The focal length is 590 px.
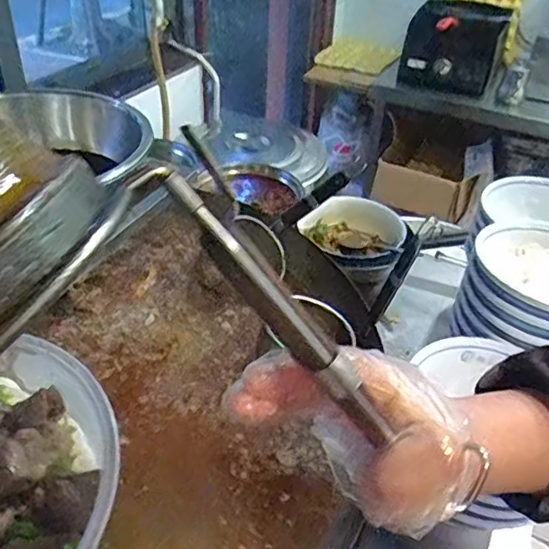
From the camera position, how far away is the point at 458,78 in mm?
1553

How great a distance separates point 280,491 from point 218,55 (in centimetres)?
172.6

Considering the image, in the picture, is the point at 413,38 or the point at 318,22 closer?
the point at 413,38

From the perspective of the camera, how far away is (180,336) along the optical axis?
2.879ft

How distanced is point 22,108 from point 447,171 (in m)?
1.57

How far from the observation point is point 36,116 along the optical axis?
35.34 inches

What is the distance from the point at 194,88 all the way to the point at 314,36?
554 mm

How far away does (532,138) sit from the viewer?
1.72m

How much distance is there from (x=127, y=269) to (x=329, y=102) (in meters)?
1.27

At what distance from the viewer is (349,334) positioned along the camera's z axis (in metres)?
0.85

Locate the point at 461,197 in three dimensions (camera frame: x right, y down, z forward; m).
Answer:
(0.570, -0.236, 1.810)

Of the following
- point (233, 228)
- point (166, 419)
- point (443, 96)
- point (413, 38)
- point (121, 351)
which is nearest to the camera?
point (166, 419)

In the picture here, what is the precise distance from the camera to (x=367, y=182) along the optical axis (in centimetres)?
201.1

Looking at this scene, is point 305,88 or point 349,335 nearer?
point 349,335

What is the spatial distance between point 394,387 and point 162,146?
1007 mm

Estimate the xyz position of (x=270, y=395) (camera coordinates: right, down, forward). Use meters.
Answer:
(-0.002, 0.051, 0.249)

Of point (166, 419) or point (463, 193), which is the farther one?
point (463, 193)

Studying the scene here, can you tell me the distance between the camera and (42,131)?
910 millimetres

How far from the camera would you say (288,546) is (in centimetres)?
65.3

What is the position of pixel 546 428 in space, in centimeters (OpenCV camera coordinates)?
(16.1, 9.2, 35.1)

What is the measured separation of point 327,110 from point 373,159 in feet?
0.87

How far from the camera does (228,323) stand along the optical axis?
2.988 feet

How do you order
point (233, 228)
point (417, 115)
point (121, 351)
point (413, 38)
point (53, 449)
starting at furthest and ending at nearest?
point (417, 115)
point (413, 38)
point (233, 228)
point (121, 351)
point (53, 449)
